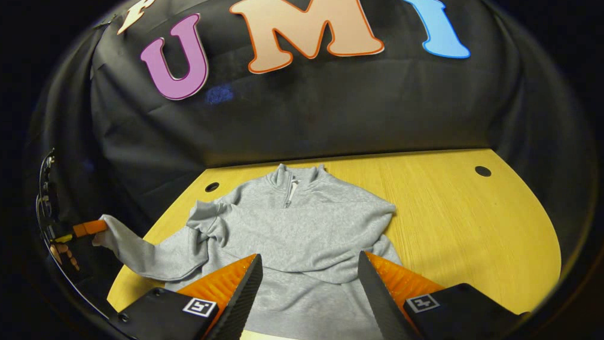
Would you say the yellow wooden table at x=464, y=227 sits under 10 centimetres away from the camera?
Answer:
No
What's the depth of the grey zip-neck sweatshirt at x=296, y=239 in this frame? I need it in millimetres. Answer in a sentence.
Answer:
The grey zip-neck sweatshirt at x=296, y=239 sits 348 millimetres from the camera.
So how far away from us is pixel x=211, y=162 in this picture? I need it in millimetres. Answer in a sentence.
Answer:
The distance from the camera to pixel x=211, y=162 is 687 millimetres.
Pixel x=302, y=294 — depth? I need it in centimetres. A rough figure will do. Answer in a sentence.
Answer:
Pixel x=302, y=294 appears at a camera distance of 24 centimetres.
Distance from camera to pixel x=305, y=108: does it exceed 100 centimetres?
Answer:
No
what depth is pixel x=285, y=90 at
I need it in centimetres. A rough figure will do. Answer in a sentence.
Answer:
Seen from the camera, pixel x=285, y=90 lies at a depth of 50 centimetres.
